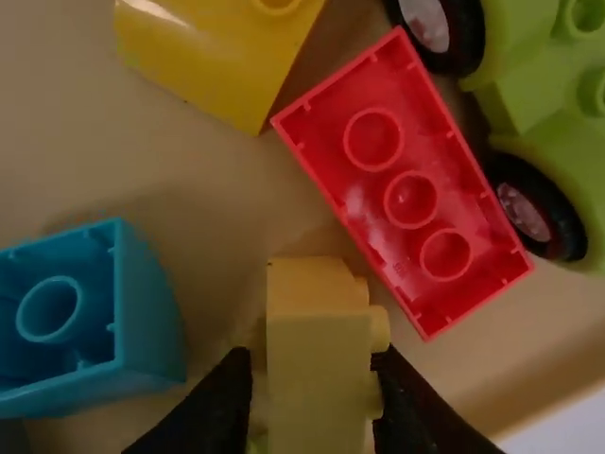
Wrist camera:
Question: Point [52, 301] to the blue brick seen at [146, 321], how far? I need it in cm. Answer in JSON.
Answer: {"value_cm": 2.2}

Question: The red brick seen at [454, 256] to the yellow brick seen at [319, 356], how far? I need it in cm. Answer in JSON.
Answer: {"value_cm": 4.1}

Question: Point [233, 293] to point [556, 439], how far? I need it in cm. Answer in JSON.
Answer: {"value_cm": 11.5}

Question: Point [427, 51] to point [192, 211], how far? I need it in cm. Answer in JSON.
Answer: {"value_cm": 6.5}

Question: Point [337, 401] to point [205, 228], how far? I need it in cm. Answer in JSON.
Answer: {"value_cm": 5.0}

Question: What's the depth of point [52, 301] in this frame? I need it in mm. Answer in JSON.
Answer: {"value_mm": 80}

